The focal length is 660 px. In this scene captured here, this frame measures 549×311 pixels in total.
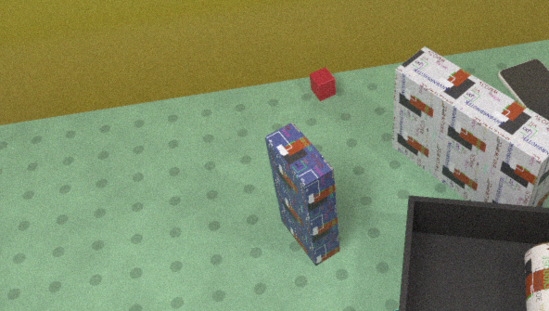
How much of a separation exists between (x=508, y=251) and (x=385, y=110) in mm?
287

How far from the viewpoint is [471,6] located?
1.12 meters

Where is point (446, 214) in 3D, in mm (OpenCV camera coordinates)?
(212, 73, 799)

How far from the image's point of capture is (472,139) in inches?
30.70

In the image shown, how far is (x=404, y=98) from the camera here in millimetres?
842

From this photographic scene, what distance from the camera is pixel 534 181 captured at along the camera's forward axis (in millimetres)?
734

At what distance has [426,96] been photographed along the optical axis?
0.80 meters

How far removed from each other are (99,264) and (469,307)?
0.47 m

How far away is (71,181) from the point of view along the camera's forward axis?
97.1 cm

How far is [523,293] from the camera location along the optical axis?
77.3cm

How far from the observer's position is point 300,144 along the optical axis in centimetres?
73.4

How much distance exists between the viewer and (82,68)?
3.727 ft

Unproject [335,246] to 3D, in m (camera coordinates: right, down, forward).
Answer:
(0.077, 0.115, 0.829)

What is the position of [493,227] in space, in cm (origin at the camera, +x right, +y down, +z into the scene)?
(27.3, 9.0, 80.1)
